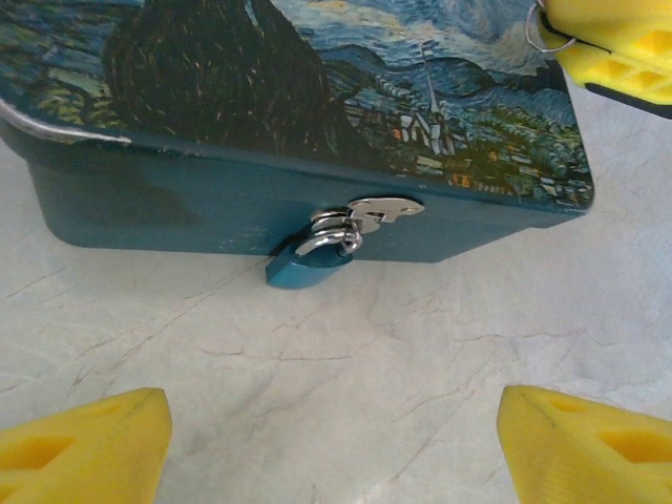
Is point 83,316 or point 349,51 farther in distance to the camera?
point 83,316

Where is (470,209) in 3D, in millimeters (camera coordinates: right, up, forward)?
(41, 13, 121)

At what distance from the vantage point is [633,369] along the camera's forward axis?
25.7cm

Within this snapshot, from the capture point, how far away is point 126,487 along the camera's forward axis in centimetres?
7.5

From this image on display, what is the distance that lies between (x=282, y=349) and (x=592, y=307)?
20.7 centimetres

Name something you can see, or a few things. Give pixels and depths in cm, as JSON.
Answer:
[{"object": "padlock", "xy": [307, 265], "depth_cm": 13.7}, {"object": "Starry-Night tin", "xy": [315, 84], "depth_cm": 9.7}, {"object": "hasp", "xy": [384, 209], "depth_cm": 11.2}]

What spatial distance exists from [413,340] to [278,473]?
0.255ft

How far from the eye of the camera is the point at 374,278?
7.15 inches

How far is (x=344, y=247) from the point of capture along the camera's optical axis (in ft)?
0.457

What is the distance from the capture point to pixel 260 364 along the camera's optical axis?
0.485ft

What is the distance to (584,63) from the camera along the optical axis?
124 mm

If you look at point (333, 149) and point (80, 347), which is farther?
point (80, 347)

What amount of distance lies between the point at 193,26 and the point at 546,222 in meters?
0.123

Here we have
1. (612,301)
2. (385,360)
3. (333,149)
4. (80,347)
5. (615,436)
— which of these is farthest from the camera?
(612,301)

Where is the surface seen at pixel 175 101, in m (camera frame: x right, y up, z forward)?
(-0.030, 0.029, 0.079)

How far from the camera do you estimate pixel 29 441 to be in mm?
70

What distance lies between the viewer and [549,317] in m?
0.231
